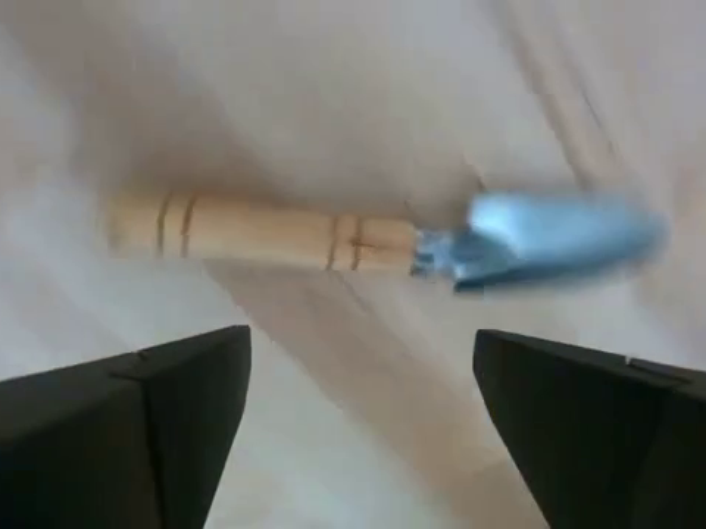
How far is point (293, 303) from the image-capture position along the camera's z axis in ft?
0.56

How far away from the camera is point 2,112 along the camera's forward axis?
0.14 meters

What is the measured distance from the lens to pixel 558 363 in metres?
0.09

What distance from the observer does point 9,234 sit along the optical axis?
0.15 meters

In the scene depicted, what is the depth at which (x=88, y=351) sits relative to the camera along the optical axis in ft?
0.57
